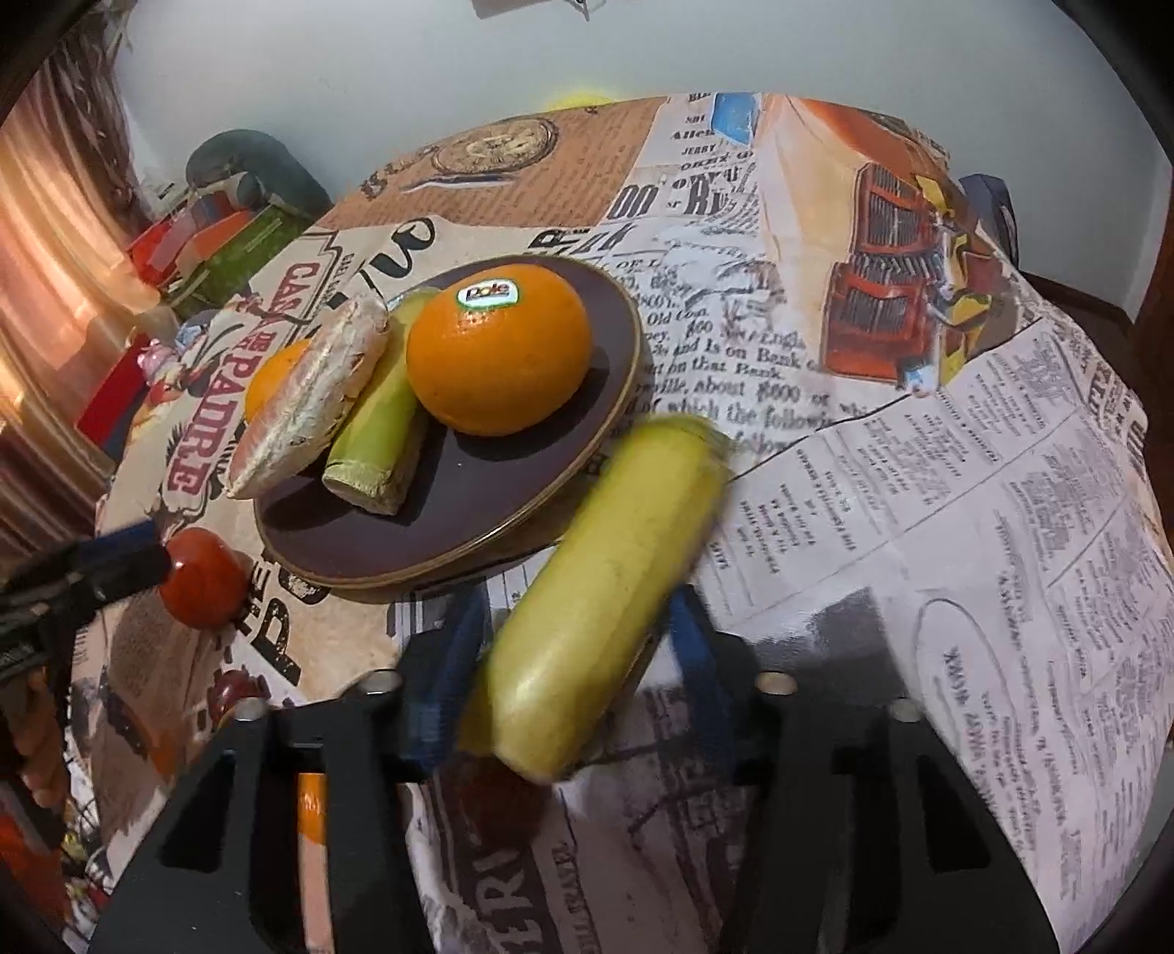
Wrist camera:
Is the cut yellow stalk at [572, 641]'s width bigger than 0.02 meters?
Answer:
yes
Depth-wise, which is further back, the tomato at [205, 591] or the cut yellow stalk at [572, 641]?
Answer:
tomato
